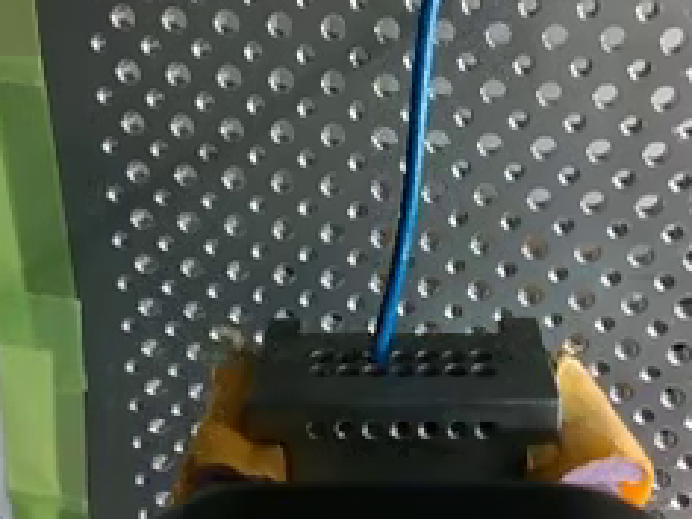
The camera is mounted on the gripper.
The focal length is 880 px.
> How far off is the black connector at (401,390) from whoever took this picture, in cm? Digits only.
12.6
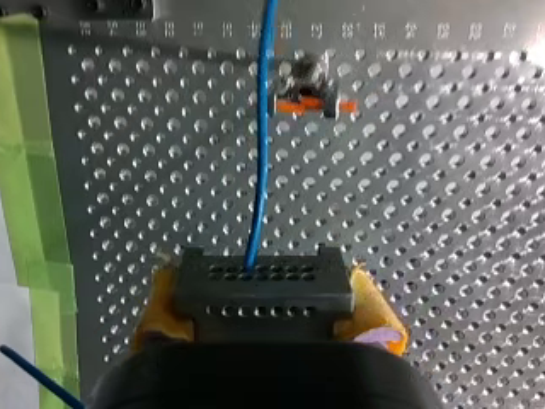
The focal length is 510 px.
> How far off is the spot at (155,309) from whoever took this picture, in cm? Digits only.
12.8
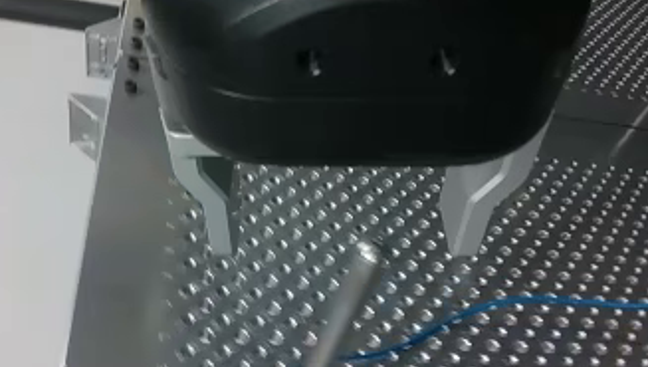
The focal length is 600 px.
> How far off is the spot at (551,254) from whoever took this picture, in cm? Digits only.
46.4
